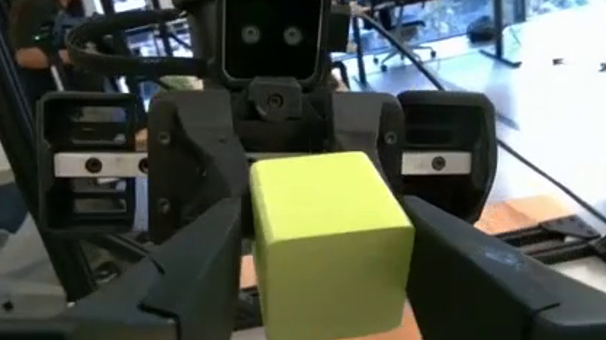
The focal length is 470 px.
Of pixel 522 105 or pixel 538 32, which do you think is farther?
pixel 538 32

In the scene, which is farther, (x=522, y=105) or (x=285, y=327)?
(x=522, y=105)

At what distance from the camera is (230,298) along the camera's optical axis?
0.089 meters

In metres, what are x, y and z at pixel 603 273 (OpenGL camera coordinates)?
(0.413, -0.142, -0.669)

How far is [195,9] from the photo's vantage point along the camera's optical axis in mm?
252

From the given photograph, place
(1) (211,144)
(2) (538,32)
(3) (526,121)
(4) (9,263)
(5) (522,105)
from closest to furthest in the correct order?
(1) (211,144) < (4) (9,263) < (3) (526,121) < (5) (522,105) < (2) (538,32)

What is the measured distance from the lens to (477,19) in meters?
4.885

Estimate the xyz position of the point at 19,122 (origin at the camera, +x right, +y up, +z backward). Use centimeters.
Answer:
(-33.7, 5.6, -54.4)

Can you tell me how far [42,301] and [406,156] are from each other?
7.983 feet

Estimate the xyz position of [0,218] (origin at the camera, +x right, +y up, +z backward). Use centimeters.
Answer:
(-136.6, -22.0, -208.8)

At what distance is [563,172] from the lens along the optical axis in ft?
8.551

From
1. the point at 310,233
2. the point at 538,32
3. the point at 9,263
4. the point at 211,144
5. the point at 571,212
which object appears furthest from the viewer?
the point at 538,32

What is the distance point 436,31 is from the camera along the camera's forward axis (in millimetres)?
4961

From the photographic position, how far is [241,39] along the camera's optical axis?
7.85 inches

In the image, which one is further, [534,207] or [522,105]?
[522,105]

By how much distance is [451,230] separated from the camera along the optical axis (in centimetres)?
9.1

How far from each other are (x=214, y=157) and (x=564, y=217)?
2.526 feet

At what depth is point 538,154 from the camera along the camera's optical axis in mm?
2846

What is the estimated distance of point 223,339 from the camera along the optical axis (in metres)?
0.086

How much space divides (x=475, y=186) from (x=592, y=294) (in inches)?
5.61

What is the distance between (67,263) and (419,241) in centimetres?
63.9

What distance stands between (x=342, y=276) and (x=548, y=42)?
202.28 inches

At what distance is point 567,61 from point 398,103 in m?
4.683
